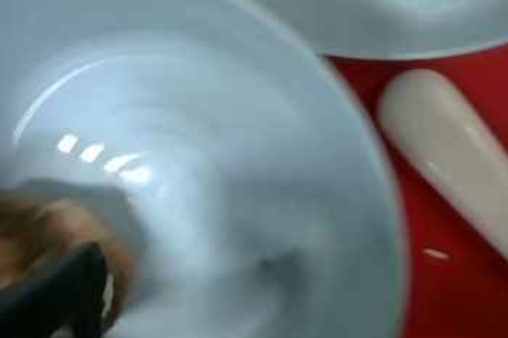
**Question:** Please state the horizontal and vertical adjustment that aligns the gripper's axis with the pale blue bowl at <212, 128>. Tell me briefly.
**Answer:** Adjust 2.5 centimetres to the left and 1.3 centimetres up.

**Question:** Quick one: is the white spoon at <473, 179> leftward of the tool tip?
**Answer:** No.

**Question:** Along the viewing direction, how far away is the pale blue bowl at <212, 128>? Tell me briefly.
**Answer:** Depth: 12.0 centimetres.

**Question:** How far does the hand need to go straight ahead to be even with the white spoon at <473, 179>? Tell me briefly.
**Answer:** Around 3.6 centimetres forward.

